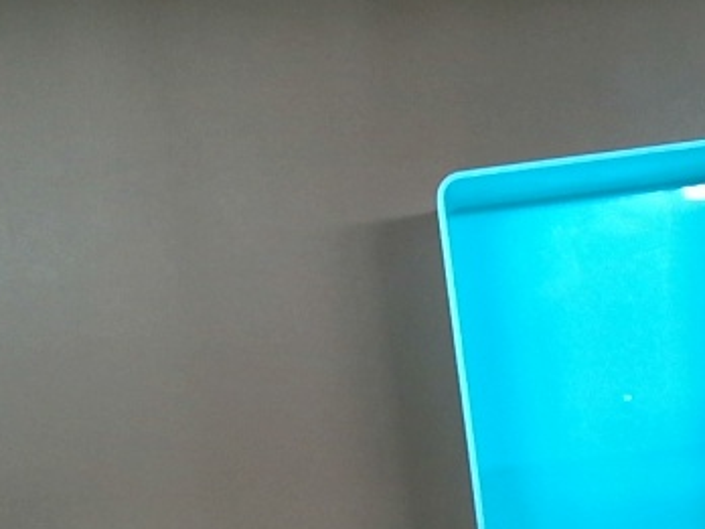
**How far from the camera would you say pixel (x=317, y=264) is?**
about 554 mm

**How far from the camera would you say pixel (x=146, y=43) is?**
about 568 mm

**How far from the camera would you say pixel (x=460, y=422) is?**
about 543 mm

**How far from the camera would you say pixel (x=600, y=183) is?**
about 511 mm

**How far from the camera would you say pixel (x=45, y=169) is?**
about 568 mm

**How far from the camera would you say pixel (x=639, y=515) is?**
about 532 mm

